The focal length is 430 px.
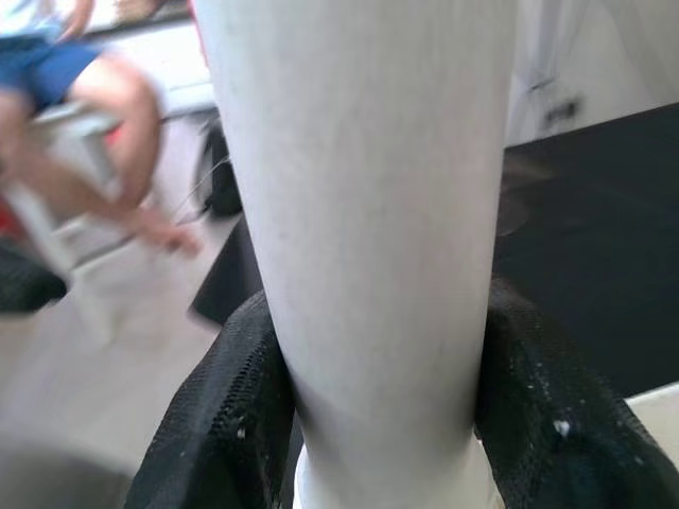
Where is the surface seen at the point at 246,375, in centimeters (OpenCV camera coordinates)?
(-1.3, 1.8, 6.3)

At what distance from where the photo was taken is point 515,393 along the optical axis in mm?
65

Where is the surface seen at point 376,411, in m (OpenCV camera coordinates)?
(0.006, 0.025, 0.068)

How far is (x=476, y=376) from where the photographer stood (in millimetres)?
74

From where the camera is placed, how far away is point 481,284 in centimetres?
6.2

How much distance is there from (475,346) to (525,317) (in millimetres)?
10

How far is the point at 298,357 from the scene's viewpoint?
0.066 m

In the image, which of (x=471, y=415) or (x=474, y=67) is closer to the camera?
(x=474, y=67)

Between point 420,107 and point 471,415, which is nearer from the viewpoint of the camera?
point 420,107

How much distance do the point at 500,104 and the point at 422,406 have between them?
1.82 inches

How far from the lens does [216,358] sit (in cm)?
6.8

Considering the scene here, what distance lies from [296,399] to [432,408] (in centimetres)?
2.3

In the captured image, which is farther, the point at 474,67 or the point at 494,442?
the point at 494,442

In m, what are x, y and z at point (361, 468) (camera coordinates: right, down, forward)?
(0.004, 0.039, 0.077)

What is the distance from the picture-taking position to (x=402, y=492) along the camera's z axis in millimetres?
80

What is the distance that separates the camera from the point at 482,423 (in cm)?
7.7

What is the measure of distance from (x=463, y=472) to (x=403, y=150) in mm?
67

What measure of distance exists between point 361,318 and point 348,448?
31mm

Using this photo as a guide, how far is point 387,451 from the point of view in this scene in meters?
0.074

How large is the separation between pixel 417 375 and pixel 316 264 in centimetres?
2.4

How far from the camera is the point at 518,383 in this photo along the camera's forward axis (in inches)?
2.50
